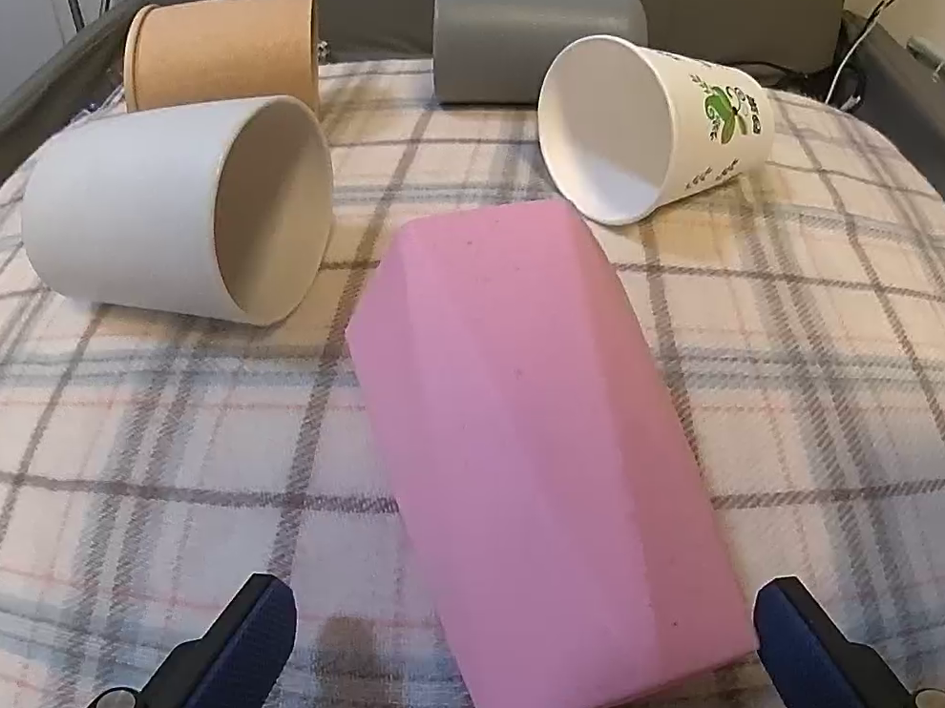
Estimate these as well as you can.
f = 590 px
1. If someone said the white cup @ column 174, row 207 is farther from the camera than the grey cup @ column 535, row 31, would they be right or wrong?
wrong
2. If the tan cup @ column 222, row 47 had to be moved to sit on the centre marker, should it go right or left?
right
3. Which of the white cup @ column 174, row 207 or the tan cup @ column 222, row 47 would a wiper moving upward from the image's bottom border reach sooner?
the white cup
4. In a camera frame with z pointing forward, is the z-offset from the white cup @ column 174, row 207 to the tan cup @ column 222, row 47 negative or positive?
positive
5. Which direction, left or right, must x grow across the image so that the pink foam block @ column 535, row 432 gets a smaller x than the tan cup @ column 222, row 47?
left
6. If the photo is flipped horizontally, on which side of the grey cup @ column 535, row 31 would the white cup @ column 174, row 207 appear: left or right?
right
